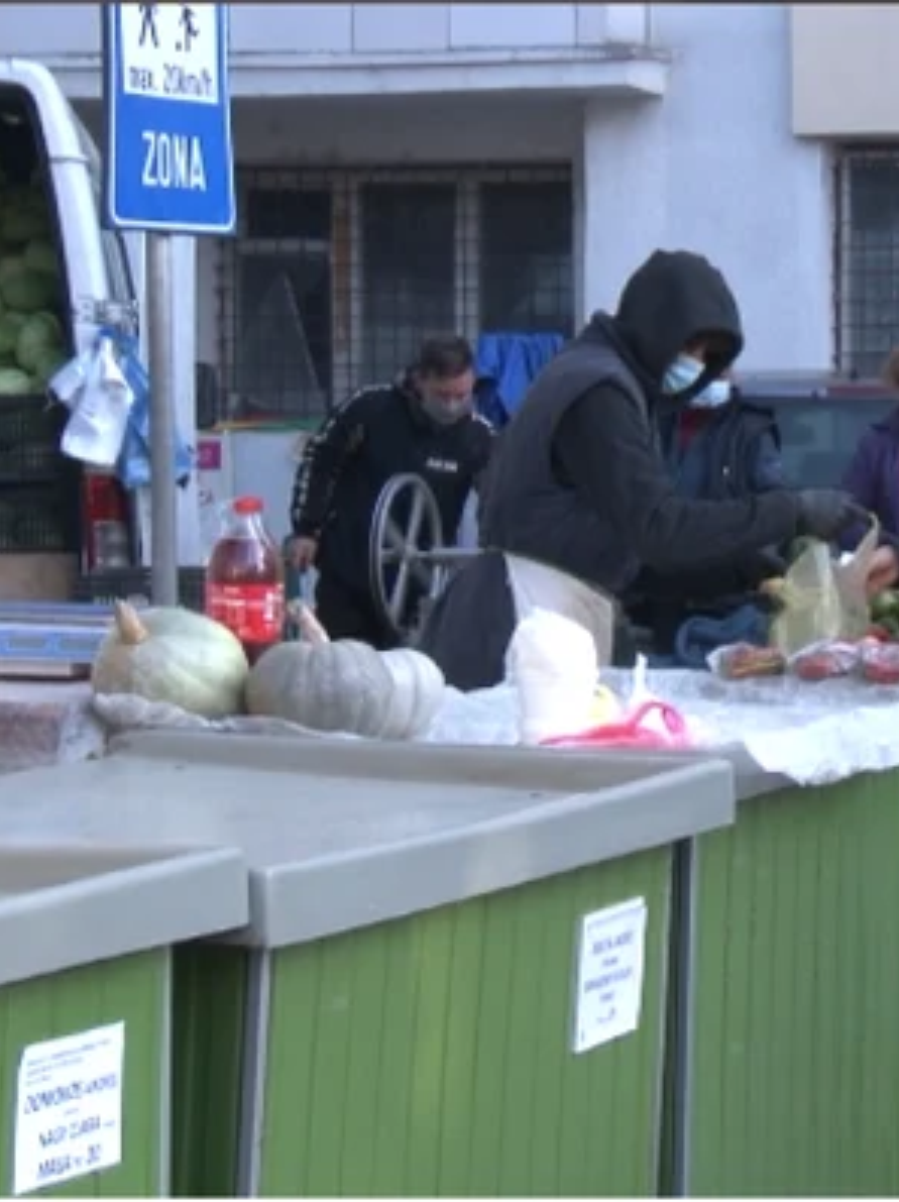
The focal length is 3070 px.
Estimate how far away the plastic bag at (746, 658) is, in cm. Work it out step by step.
Endpoints: (706, 663), (785, 657)
Physical size ≈ 15.4 cm
Size in pixels = √((785 − 706)² + (663 − 657)²) = 79 px
Distance = focal length × physical size / size in pixels = 3070 × 15.4 / 79 = 598.5 cm
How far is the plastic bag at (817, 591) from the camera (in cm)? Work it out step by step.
Endpoints: (876, 526), (781, 653)
Physical size ≈ 33.0 cm
Size in pixels = √((876 − 781)² + (653 − 526)²) = 159 px
Distance = focal length × physical size / size in pixels = 3070 × 33.0 / 159 = 637.2 cm
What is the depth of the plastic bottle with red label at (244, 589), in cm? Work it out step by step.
Endpoints: (251, 496), (250, 661)
Physical size ≈ 28.9 cm
Size in pixels = √((251 − 250)² + (661 − 496)²) = 165 px
Distance = focal length × physical size / size in pixels = 3070 × 28.9 / 165 = 537.7 cm
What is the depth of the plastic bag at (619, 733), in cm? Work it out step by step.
Endpoints: (542, 743), (691, 742)
Physical size ≈ 23.6 cm
Size in pixels = √((691 − 542)² + (743 − 742)²) = 149 px
Distance = focal length × physical size / size in pixels = 3070 × 23.6 / 149 = 486.3 cm
